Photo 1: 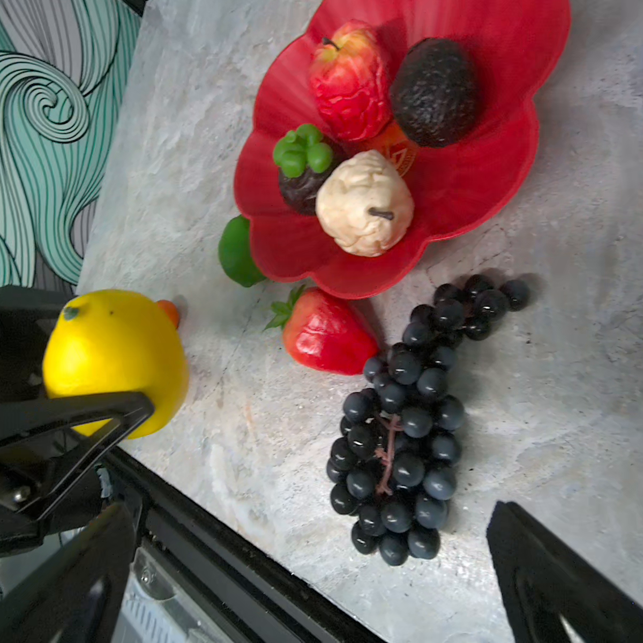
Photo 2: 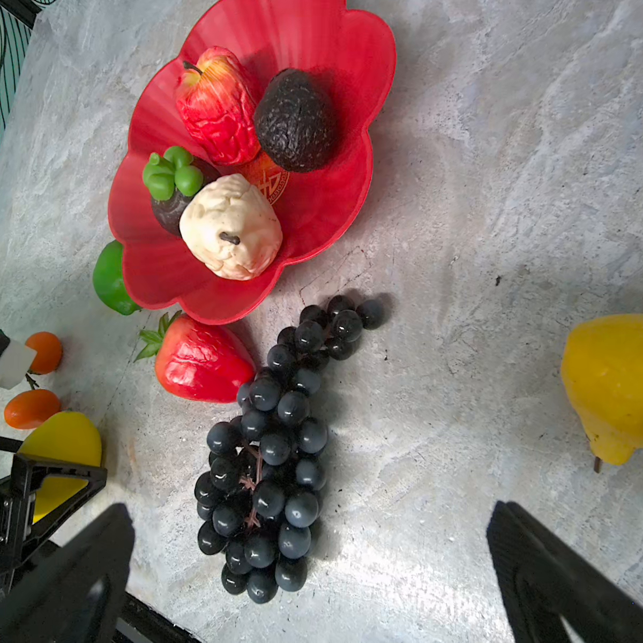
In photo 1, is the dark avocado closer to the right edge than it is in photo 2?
yes
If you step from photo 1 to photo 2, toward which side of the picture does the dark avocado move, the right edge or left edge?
left edge
